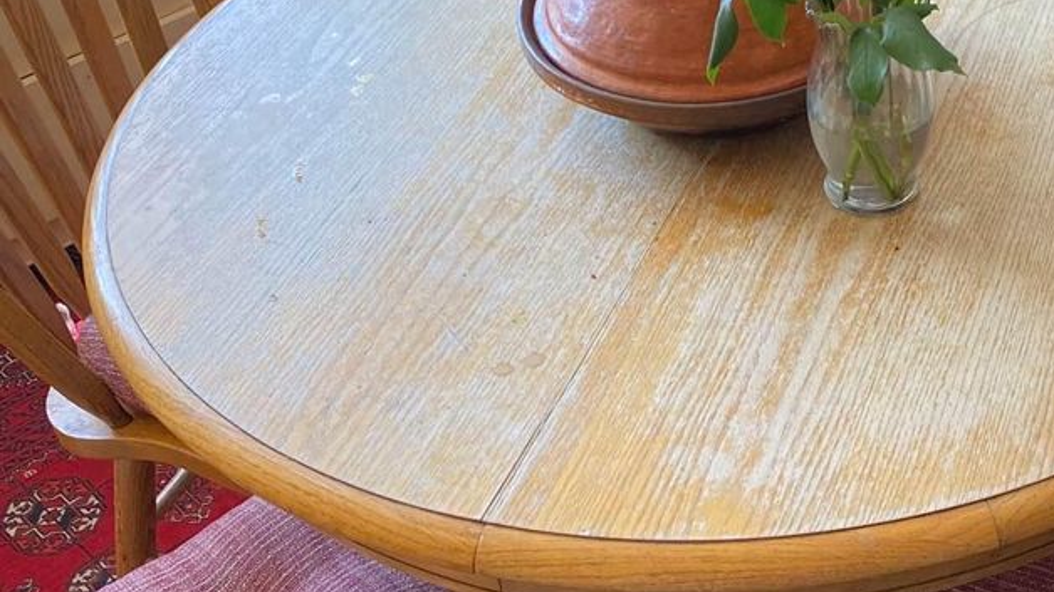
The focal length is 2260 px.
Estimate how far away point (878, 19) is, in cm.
173.4
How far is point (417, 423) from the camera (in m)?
1.73
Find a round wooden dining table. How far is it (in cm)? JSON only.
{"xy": [730, 292], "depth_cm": 183.5}
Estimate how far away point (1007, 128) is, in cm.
198.9
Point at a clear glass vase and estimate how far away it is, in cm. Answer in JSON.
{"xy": [866, 129], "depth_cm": 183.2}
